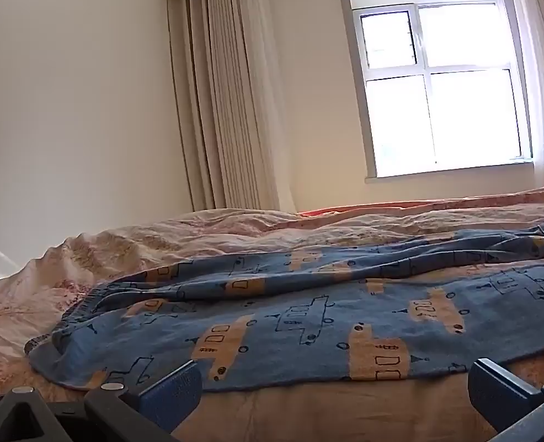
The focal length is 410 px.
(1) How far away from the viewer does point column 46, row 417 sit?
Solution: ~0.07 m.
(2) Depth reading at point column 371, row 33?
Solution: ~3.42 m.
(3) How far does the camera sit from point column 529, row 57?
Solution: ~2.45 m.
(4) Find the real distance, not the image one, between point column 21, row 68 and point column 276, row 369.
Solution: ~1.96 m.
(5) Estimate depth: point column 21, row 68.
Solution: ~1.58 m.
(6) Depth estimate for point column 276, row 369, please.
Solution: ~0.27 m.
